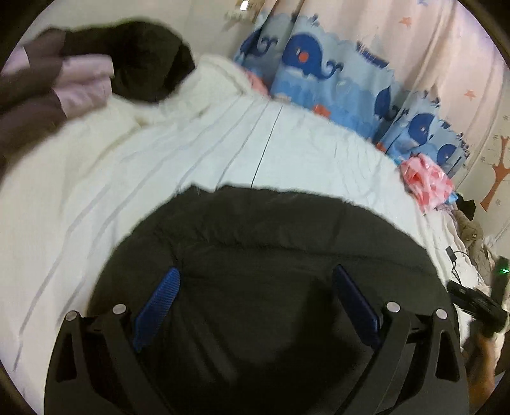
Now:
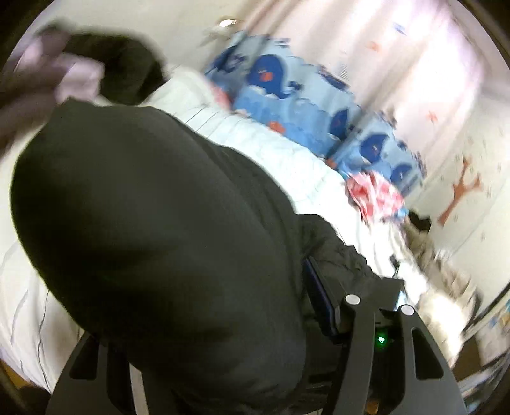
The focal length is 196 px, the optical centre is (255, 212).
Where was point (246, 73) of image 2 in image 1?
[280, 55]
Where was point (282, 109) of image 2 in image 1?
[325, 91]
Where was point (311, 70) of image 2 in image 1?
[349, 48]
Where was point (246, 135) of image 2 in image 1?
[292, 122]
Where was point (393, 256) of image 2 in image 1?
[449, 247]
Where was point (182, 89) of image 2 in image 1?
[214, 76]
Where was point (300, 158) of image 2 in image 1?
[353, 145]
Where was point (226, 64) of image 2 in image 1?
[256, 48]
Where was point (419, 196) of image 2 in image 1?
[463, 179]
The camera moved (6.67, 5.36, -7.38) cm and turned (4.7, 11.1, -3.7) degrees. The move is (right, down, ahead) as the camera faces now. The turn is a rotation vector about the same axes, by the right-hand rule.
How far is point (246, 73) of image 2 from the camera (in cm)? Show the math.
In image 1: (280, 55)
Lens distortion: too large to triangulate
Depth ≈ 87.0 cm
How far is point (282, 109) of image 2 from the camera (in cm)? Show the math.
In image 1: (325, 91)
Lens distortion: too large to triangulate
Depth ≈ 98.4 cm
